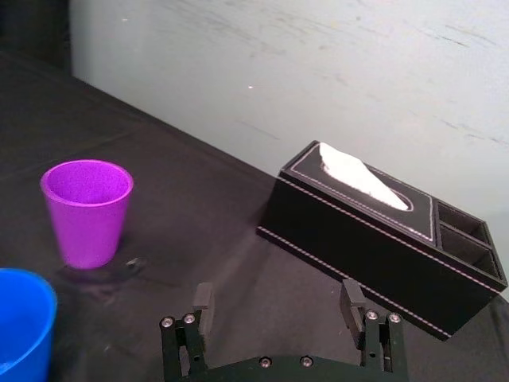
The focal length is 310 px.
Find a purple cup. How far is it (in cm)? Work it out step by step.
Location: (87, 191)
Opposite edges: (79, 160), (110, 260)
Apparent size = √((110 − 79)² + (260 − 160)²) = 105 px
Physical size ≈ 9.2 cm
Depth = focal length × physical size ÷ apparent size = 310 × 9.2 ÷ 105 = 27.2 cm
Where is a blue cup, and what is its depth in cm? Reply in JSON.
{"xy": [27, 298], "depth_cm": 18.1}
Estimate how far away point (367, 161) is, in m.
0.683
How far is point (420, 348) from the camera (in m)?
0.314
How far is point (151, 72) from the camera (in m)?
0.848
